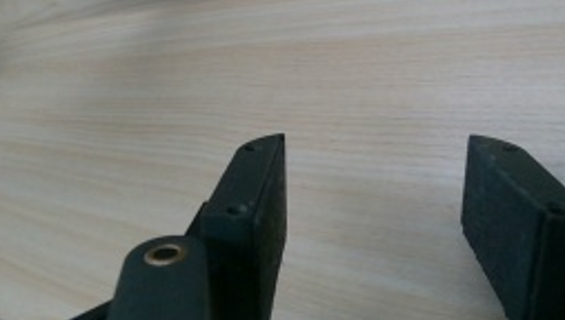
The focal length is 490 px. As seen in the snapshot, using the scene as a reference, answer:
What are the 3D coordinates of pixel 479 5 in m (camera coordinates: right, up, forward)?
(0.061, 0.048, 0.143)

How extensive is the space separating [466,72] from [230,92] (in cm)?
9.3

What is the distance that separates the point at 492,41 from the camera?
0.134 meters

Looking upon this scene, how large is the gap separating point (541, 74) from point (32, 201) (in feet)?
0.726

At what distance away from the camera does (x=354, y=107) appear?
0.501ft

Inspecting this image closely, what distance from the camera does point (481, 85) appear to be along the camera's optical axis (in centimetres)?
13.0

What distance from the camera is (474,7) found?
0.471 ft

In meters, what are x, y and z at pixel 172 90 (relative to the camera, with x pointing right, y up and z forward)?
(-0.047, 0.031, 0.216)

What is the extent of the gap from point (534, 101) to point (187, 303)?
102mm

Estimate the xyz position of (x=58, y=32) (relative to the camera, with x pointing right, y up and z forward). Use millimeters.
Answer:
(-141, 82, 321)

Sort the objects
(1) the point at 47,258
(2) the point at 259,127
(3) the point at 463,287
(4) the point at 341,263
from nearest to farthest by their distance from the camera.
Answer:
(3) the point at 463,287, (4) the point at 341,263, (2) the point at 259,127, (1) the point at 47,258

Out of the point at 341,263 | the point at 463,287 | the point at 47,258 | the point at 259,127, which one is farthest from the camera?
the point at 47,258

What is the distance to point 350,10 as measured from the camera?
17.5 cm

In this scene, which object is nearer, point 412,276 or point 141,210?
point 412,276

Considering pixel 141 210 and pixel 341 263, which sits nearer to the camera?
pixel 341 263

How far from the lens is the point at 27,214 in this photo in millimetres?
233

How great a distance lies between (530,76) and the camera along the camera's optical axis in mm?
123

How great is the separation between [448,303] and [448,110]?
0.053 m

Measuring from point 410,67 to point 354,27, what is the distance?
0.032m

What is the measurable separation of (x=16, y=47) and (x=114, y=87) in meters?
0.147

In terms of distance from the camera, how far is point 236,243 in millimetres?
74

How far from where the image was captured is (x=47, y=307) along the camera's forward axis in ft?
0.632

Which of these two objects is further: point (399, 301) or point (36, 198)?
point (36, 198)
